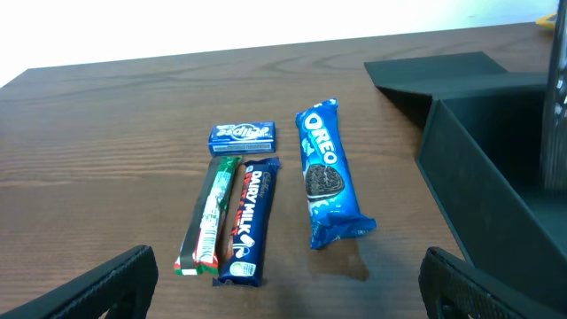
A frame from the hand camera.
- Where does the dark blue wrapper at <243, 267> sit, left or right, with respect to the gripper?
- Relative to my fingers, the dark blue wrapper at <243, 267> is on my left.
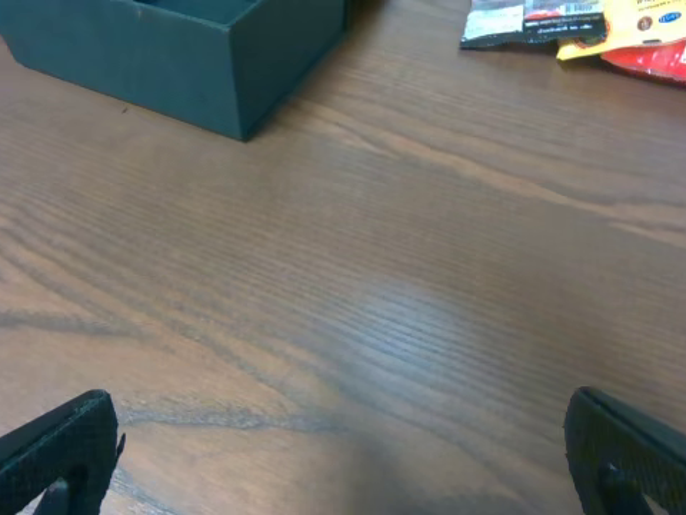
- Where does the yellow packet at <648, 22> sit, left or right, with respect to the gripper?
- Relative to my fingers, the yellow packet at <648, 22> is on my right.
